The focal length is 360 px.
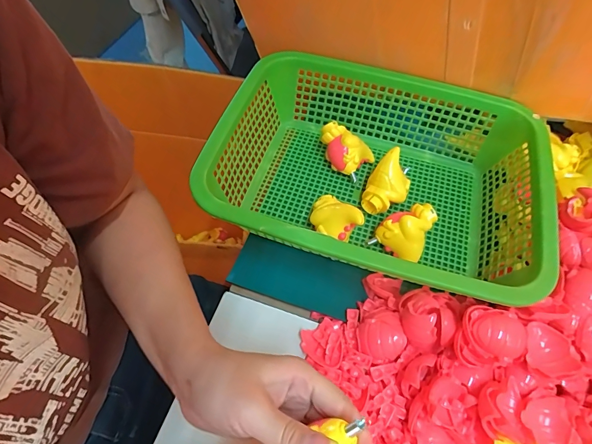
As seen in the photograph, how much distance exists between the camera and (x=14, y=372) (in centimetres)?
23.4

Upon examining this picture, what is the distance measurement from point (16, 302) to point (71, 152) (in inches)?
3.88

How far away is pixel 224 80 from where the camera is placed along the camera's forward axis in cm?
65.4

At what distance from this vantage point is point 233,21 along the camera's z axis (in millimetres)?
1040

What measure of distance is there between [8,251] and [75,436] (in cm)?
18.5

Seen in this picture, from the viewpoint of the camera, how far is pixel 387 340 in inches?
13.17

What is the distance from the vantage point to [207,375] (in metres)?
0.23

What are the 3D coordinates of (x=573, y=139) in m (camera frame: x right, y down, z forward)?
(0.346, -0.103, 0.452)

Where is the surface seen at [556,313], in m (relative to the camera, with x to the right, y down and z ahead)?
(0.227, 0.079, 0.316)

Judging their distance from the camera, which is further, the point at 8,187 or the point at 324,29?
the point at 324,29

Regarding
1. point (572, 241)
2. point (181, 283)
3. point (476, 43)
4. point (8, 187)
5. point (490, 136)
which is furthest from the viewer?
point (490, 136)

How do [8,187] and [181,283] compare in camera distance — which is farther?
[181,283]

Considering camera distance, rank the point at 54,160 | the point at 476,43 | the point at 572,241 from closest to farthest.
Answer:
the point at 54,160
the point at 572,241
the point at 476,43

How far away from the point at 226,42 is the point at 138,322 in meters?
0.90

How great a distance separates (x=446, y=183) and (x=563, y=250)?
189mm

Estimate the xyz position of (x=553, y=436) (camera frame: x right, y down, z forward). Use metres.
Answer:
(0.207, 0.172, 0.290)

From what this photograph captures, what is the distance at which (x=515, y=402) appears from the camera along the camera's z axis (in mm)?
296

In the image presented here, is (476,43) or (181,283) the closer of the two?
(181,283)

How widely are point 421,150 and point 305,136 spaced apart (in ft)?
0.53

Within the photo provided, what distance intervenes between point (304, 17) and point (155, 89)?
0.36m

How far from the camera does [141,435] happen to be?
352mm

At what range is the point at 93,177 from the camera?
261 mm

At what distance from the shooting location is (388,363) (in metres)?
0.34
